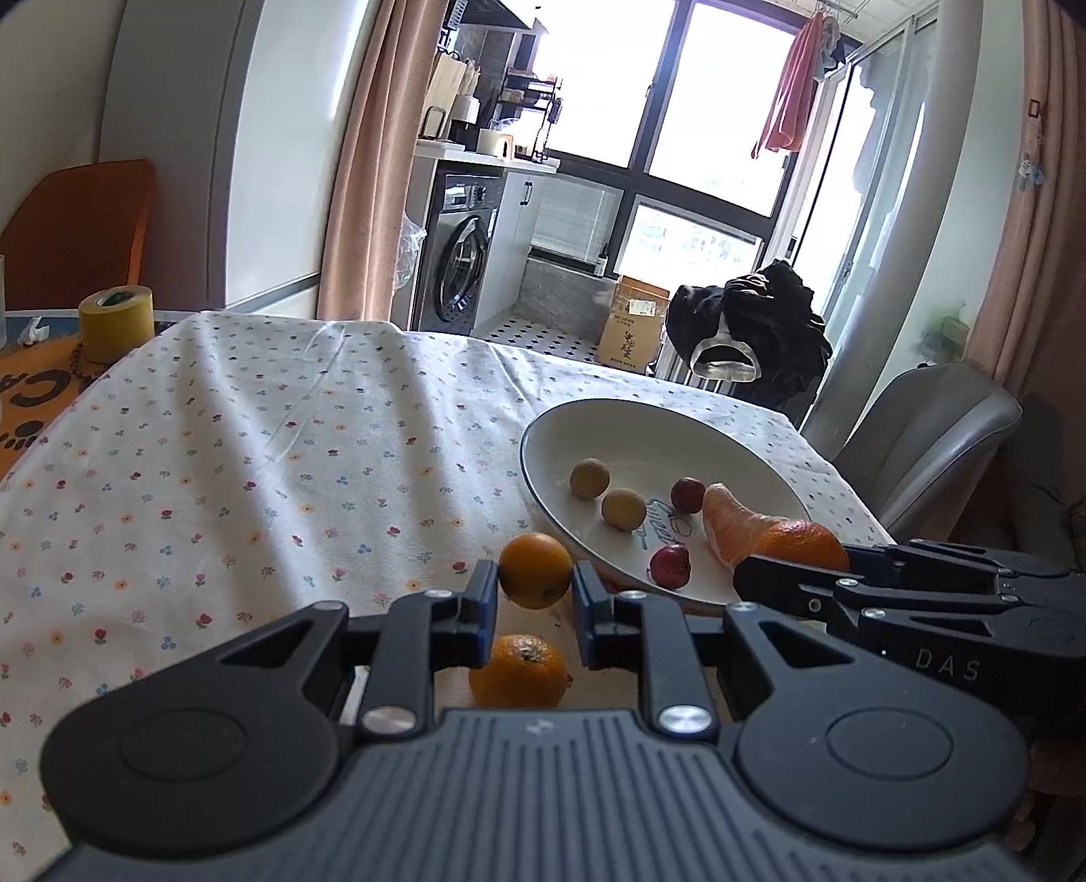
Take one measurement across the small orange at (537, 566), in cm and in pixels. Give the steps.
Actual size ≈ 2.3 cm
Opposite edges: (508, 596), (561, 544)
Apparent size = √((561 − 508)² + (596 − 544)²) = 74 px
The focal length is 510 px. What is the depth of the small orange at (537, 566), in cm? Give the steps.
Distance = focal length × actual size / apparent size = 510 × 2.3 / 74 = 15.9 cm
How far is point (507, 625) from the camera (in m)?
0.235
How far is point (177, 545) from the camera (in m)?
0.212
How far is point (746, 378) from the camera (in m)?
1.172
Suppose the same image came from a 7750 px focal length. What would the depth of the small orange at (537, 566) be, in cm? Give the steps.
Distance = focal length × actual size / apparent size = 7750 × 2.3 / 74 = 240.9 cm
